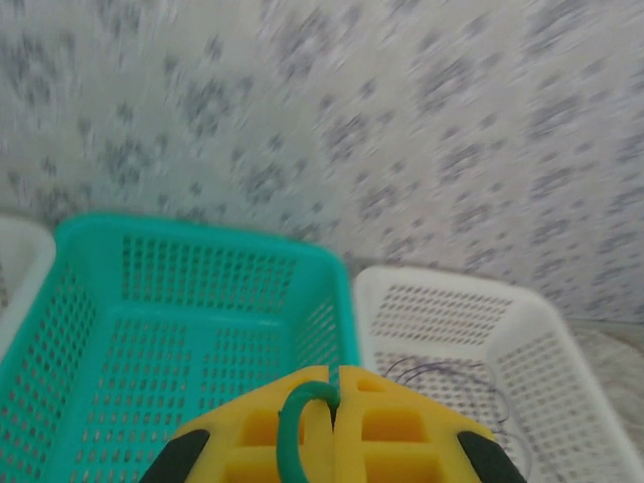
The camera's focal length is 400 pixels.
| the teal basket at pixel <202, 229> depth | 0.379 m |
| the point at <364, 422> distance from lens | 0.069 m |
| camera range to the point at <278, 309> | 0.443 m |
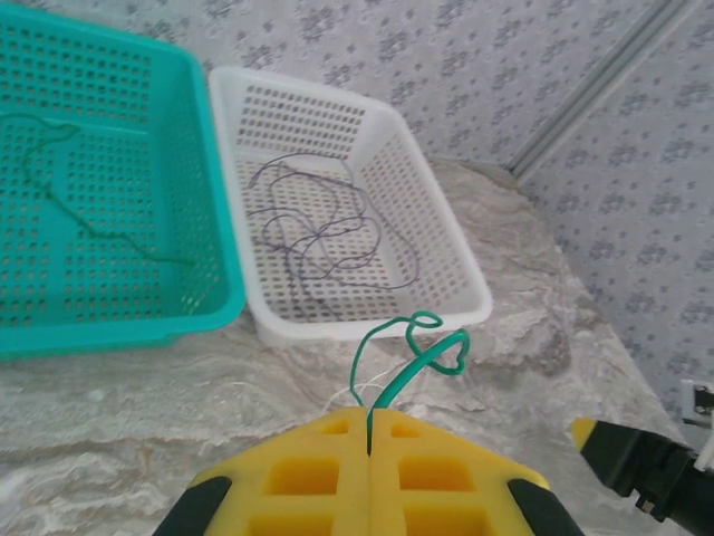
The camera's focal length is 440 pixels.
| the white basket at pixel <446, 240> depth | 0.514 m |
| the teal basket at pixel <218, 212> distance from lens | 0.371 m |
| camera range to the point at <407, 348> | 0.516 m |
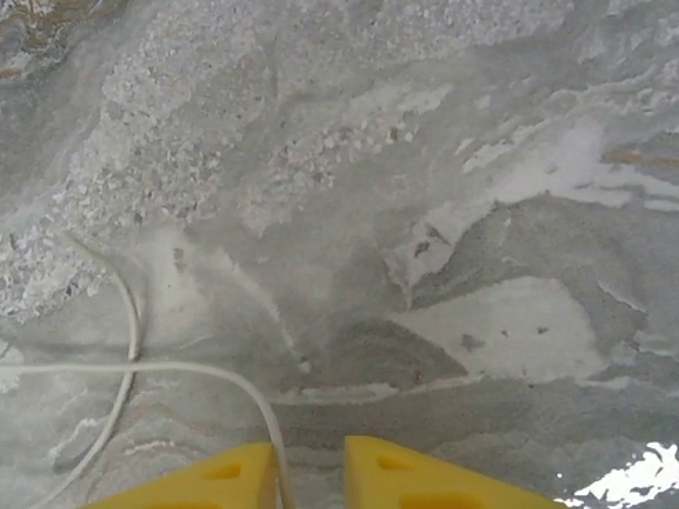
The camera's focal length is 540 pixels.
| the marbled table at pixel <480, 206> depth | 0.104 m |
| the point at <171, 308> distance from lens | 0.111 m |
| camera range to the point at <155, 32> | 0.112 m |
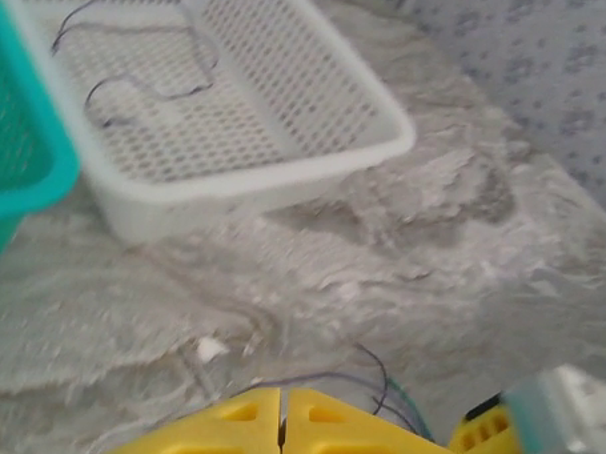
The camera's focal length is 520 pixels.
| the point at <437, 128> depth | 0.653 m |
| the point at <17, 418> distance from lens | 0.275 m |
| camera range to the point at <240, 75> | 0.532 m |
